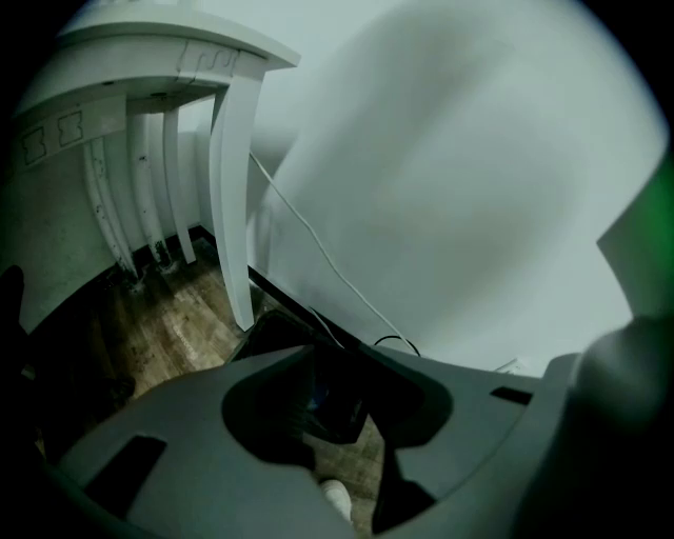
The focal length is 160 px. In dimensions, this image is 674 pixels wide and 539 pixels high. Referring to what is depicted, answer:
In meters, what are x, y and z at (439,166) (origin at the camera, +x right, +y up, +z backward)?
(0.182, 0.180, -0.223)

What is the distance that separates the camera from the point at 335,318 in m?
0.572

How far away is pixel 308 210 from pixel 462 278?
0.405 meters

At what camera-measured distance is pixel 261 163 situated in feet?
1.264

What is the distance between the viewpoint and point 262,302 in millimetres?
672

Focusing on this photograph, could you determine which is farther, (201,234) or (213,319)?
(201,234)

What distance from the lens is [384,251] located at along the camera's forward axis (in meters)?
0.357

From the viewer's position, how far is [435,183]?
241mm

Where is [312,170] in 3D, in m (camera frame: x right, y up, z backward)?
(-0.056, 0.232, -0.336)

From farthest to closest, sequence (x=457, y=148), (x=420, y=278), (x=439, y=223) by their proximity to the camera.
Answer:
(x=420, y=278), (x=439, y=223), (x=457, y=148)

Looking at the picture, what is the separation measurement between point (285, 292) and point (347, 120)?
1.954 ft

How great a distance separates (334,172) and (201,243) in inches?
36.22

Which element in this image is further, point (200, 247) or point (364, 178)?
point (200, 247)

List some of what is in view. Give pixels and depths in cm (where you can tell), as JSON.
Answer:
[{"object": "thin cable", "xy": [324, 254]}, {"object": "dark trash bin", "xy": [328, 397]}, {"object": "white table", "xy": [228, 159], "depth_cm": 18.5}, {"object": "white wall", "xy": [453, 179], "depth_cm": 22.2}]

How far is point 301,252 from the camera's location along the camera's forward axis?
19.03 inches

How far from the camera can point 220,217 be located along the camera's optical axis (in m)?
0.245

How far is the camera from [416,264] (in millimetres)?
336

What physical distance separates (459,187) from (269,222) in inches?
20.18
